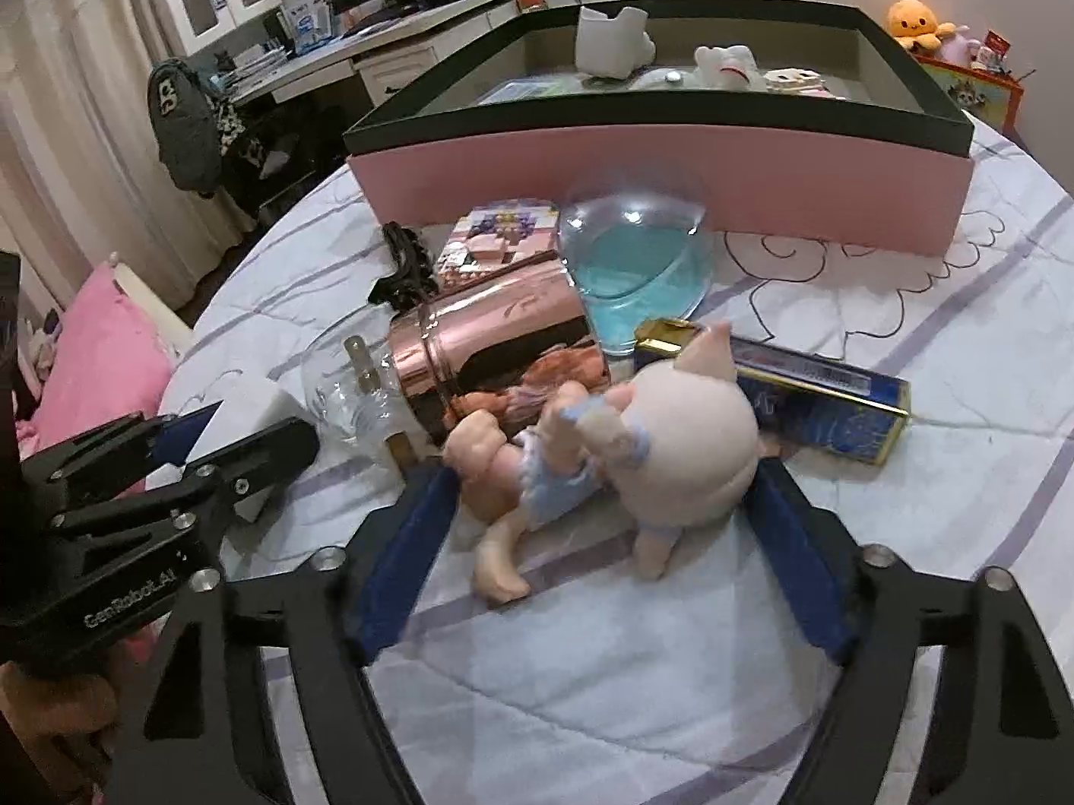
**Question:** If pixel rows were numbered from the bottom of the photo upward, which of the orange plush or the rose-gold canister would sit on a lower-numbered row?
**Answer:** the rose-gold canister

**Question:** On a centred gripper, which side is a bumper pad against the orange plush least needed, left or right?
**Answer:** left

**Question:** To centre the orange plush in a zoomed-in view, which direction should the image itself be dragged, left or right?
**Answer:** left

